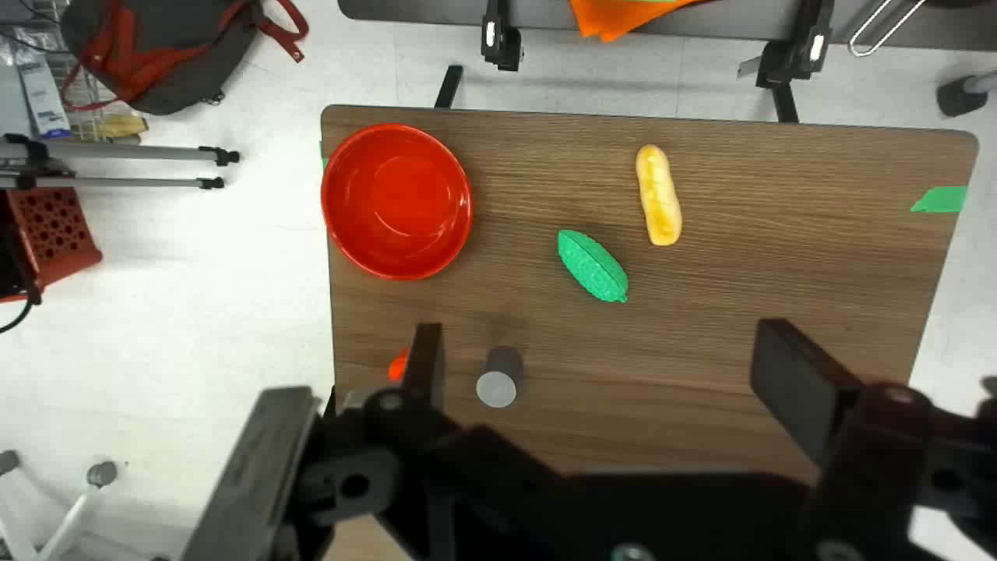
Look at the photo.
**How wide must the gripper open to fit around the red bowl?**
Roughly 15.6 cm

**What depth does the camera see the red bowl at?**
Roughly 62.8 cm

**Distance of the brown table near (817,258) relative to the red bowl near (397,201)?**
Roughly 43.9 cm

